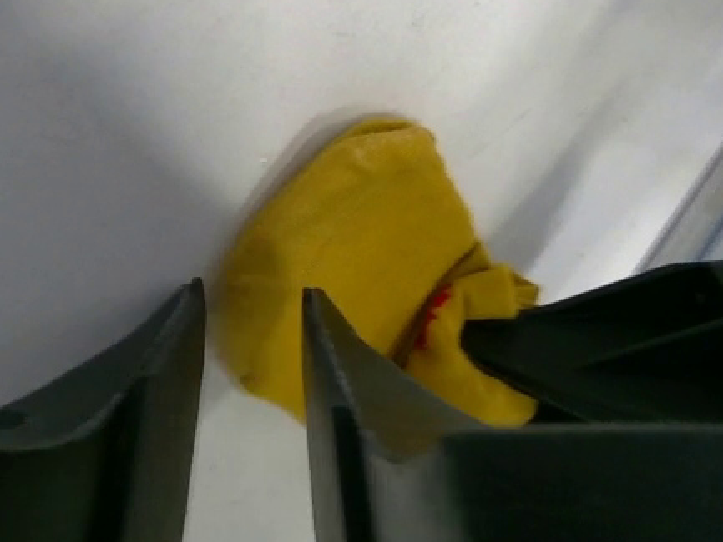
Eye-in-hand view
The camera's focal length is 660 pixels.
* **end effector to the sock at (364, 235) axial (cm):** 2.6
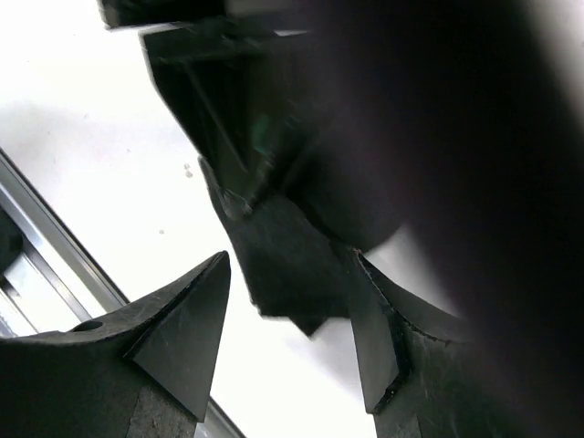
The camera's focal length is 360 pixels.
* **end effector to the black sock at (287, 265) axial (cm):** 0.7
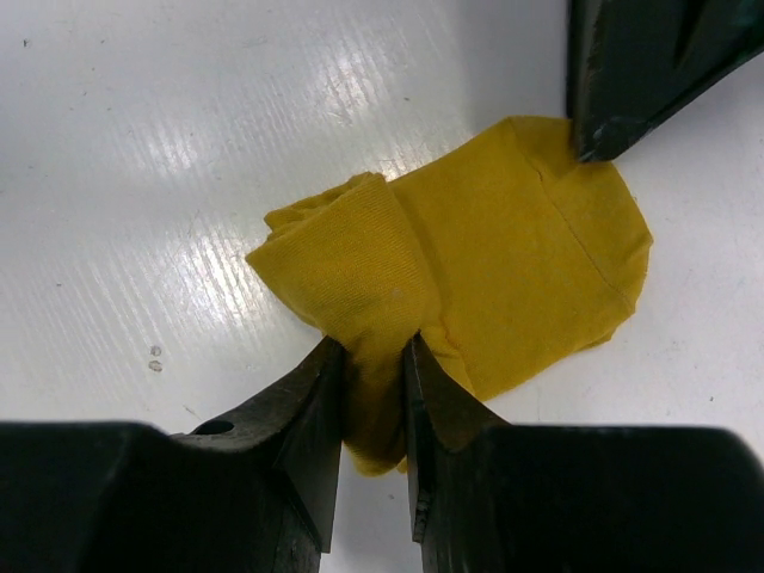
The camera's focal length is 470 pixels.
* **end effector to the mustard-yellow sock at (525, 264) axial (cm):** 2.7
